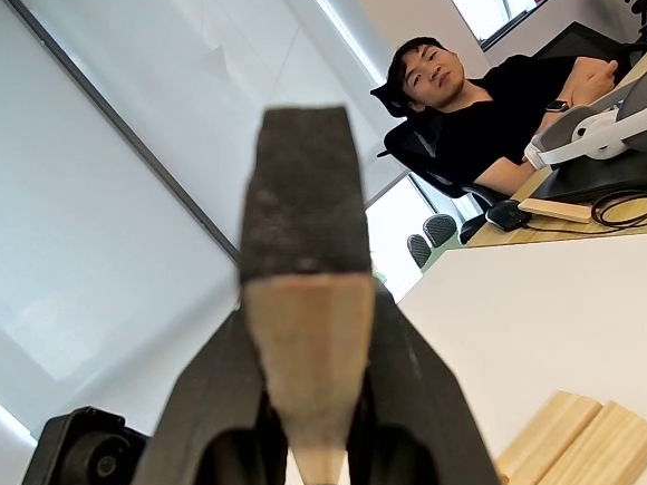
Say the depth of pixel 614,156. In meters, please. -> approximately 0.552 m
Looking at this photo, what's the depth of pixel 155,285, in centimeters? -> approximately 137.3 cm
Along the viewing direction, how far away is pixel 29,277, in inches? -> approximately 48.3 in
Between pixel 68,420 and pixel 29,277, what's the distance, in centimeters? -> approximately 142.7 cm
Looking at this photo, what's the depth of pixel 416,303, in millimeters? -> approximately 627 mm
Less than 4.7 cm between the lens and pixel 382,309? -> nope
